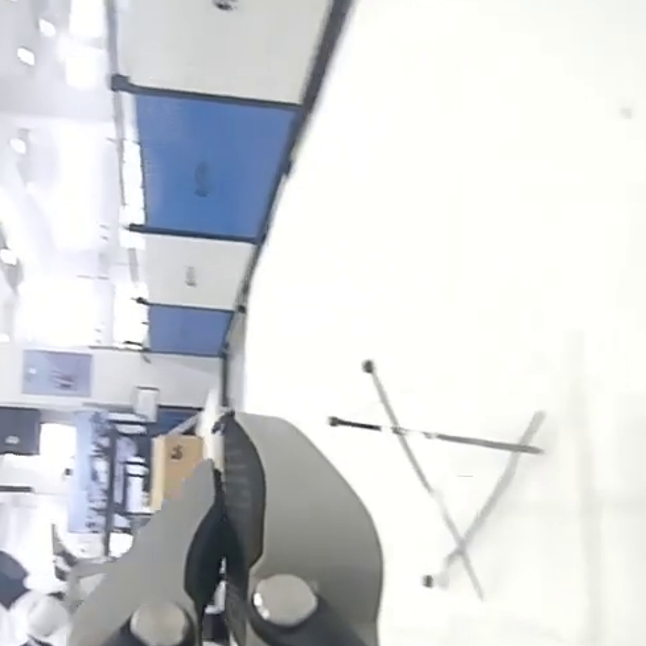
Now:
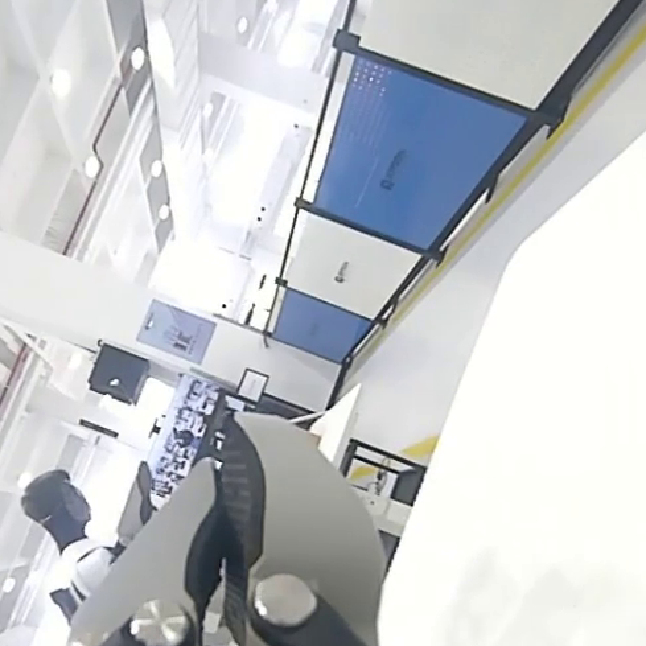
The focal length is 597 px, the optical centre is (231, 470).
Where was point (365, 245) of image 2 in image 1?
[201, 247]
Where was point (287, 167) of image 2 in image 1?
[105, 189]
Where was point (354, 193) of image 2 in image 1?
[176, 206]
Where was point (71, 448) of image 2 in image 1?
out of view
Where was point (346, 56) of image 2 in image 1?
[125, 95]
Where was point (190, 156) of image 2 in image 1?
[15, 194]
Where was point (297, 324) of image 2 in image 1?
[168, 333]
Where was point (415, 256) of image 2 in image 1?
[248, 246]
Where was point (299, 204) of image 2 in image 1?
[132, 225]
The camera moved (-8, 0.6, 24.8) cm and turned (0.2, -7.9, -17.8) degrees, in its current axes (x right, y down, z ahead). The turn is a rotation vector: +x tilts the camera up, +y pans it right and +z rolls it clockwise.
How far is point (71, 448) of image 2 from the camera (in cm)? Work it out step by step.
In image 1: out of view, so can't triangulate
Depth by eye: about 620.3 cm
